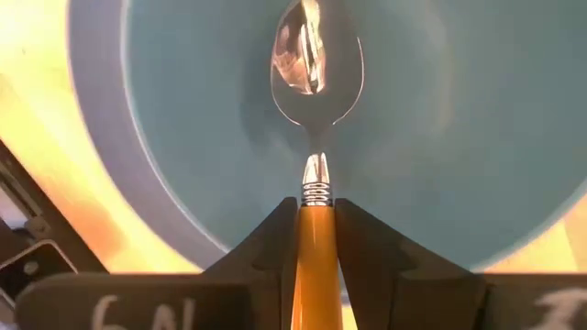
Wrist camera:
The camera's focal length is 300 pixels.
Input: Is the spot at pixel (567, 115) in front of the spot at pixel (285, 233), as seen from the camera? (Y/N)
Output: N.
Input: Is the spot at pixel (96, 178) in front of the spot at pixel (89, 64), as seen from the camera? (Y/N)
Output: N.
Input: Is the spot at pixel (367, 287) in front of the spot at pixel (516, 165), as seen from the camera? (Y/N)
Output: Y.
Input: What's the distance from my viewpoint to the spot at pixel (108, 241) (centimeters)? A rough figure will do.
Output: 25 cm.
